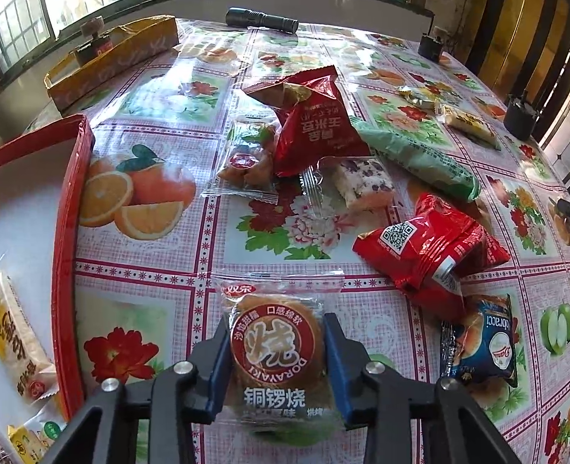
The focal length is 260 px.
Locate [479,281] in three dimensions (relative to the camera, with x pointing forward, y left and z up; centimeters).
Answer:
(14.1, -14.0, -3.2)

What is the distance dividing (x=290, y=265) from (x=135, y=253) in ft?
0.295

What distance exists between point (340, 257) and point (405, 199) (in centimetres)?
7.5

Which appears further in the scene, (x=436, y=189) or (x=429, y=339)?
(x=436, y=189)

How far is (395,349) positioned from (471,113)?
372 millimetres

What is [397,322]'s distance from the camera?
12.6cm

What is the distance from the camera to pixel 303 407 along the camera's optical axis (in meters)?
0.084

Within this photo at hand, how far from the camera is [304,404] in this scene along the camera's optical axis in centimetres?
8.4

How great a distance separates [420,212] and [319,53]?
13.24 inches

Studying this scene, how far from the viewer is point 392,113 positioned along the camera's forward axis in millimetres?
239

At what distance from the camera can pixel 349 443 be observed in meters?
0.091

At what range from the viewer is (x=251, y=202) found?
16.2 centimetres

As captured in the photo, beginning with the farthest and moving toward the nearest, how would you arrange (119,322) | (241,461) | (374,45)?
(374,45) → (119,322) → (241,461)

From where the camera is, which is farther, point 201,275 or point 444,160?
point 444,160

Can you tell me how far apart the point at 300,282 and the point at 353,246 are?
41 mm

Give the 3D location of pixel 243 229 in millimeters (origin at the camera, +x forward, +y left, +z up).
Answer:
(152, 25, 1)

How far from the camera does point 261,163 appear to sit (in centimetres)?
15.8

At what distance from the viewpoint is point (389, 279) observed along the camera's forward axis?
0.458 ft

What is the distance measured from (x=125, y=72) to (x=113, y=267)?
0.838 feet

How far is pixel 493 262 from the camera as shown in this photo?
11.1 cm

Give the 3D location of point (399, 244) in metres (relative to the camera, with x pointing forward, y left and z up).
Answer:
(0.120, -0.058, -0.005)

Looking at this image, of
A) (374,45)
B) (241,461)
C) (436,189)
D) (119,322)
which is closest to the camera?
(241,461)

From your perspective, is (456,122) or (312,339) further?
(456,122)
